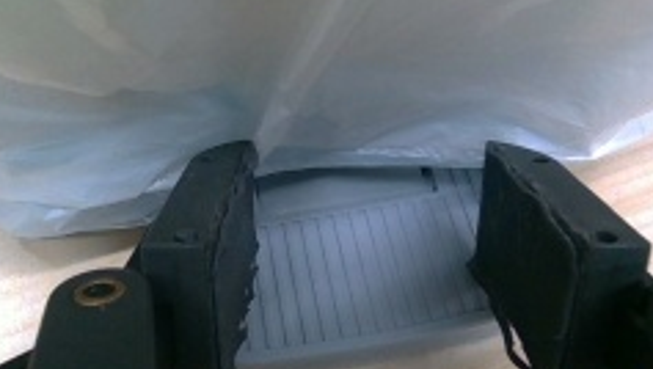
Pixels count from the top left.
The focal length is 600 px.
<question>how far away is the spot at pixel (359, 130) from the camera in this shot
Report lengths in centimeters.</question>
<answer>roughly 10.6 centimeters</answer>
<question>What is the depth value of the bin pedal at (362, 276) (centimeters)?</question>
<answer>roughly 10.3 centimeters</answer>
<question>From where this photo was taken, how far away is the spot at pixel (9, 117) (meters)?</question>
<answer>roughly 0.089 meters</answer>
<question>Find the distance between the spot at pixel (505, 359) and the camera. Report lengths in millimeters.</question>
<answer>roughly 104 millimeters</answer>
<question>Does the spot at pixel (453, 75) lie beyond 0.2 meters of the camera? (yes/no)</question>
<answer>no</answer>
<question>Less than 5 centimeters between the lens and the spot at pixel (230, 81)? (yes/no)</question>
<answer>no</answer>
